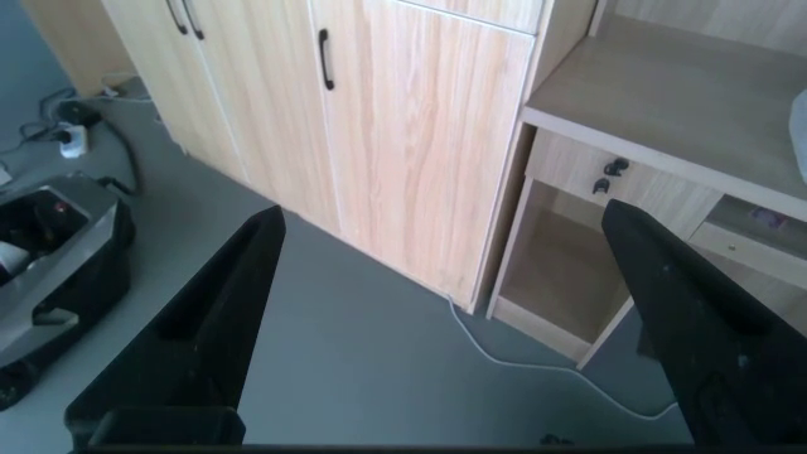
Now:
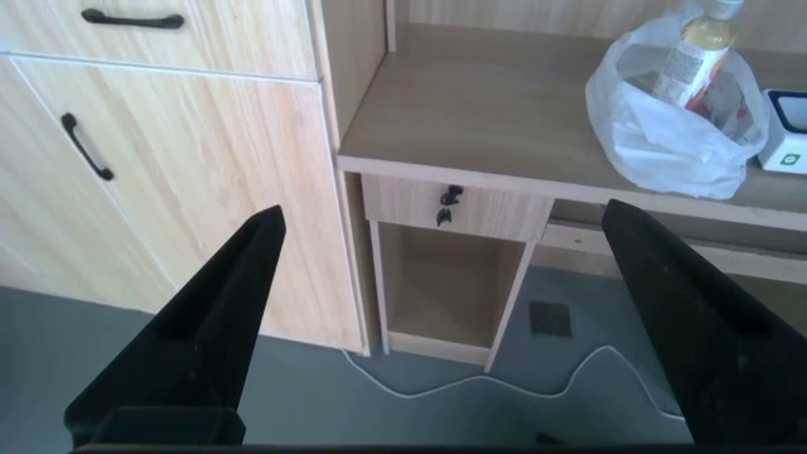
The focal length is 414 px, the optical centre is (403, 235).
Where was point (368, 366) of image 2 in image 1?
[468, 322]
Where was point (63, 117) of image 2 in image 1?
[320, 31]
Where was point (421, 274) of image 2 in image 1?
[543, 257]
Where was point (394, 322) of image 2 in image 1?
[505, 289]
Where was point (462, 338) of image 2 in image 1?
[566, 325]
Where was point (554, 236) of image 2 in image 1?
[707, 236]
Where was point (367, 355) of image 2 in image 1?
[470, 312]
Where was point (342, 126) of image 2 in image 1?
[535, 83]
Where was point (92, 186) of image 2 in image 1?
[314, 92]
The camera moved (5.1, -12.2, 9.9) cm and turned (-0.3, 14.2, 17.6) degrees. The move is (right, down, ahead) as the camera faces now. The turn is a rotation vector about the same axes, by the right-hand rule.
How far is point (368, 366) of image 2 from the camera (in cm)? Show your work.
In image 1: (468, 322)
Lens distortion: small
Without the rotation = (468, 322) rotated by (0.3, -14.2, -17.6) degrees = (389, 311)
Disparity in y = 311 − 366 = -55 px
Pixels from centre = 311 − 235 = 76 px
Depth = (focal length × move down − pixels from centre × move ahead) / disparity = (414 × (-12.2) − 76 × 9.9) / (-55) = (-5050.8 − 752.4) / (-55) = -5803.2 / (-55) = 105.5 cm
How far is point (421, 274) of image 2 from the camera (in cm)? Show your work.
In image 1: (543, 257)
Lens distortion: small
Without the rotation = (543, 257) rotated by (0.3, -14.2, -17.6) degrees = (437, 228)
Disparity in y = 228 − 274 = -46 px
Pixels from centre = 228 − 235 = -7 px
Depth = (focal length × move down − pixels from centre × move ahead) / disparity = (414 × (-12.2) − (-7) × 9.9) / (-46) = (-5050.8 − (-69.3)) / (-46) = -4981.5 / (-46) = 108.3 cm
